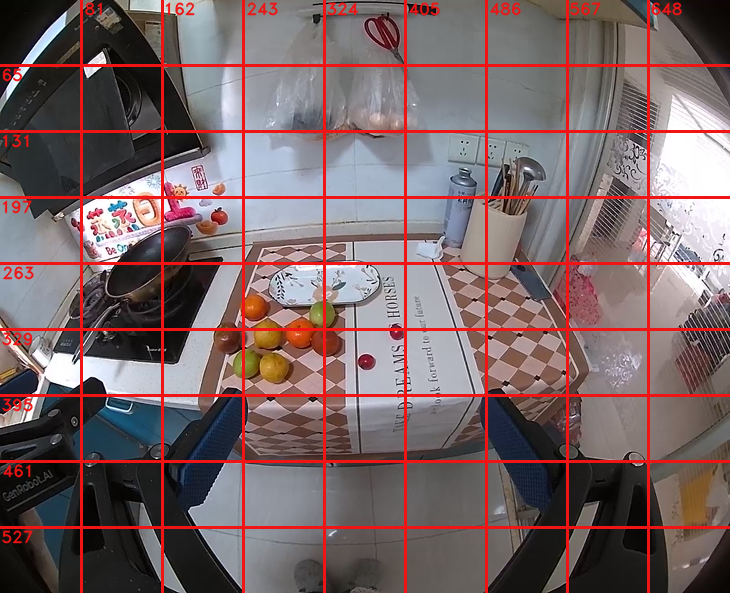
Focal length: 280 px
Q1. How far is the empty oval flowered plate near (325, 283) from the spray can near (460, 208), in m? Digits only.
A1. 0.440

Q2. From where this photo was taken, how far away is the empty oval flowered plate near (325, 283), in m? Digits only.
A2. 0.724

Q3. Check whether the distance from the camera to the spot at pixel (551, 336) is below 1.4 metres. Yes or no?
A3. Yes

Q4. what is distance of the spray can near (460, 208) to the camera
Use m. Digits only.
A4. 0.743

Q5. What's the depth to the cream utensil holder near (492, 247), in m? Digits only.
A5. 0.669

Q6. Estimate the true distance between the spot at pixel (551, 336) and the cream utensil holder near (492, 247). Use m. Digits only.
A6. 0.281

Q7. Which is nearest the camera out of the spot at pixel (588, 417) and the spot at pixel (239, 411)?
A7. spot at pixel (239, 411)

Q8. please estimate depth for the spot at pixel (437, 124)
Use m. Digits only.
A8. 0.629

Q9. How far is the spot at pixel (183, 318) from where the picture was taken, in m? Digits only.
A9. 0.654

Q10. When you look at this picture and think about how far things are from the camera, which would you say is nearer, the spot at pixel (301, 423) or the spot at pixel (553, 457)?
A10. spot at pixel (553, 457)

